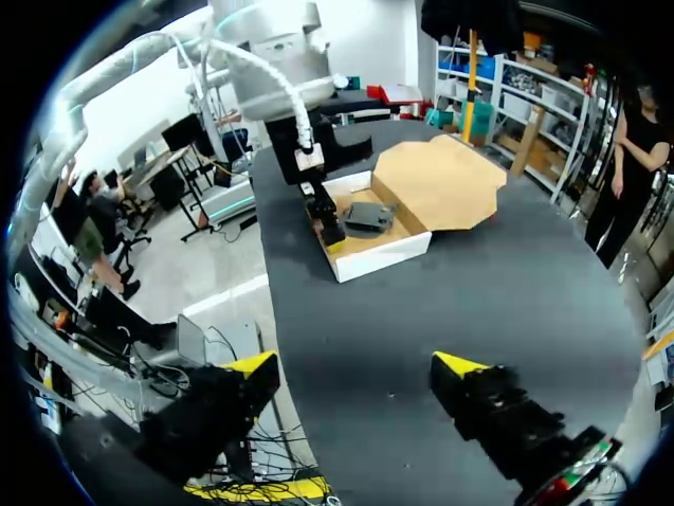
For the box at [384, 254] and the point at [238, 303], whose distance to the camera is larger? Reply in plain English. The point at [238, 303] is further.
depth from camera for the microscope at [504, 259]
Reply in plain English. I don't see any microscope in this image.
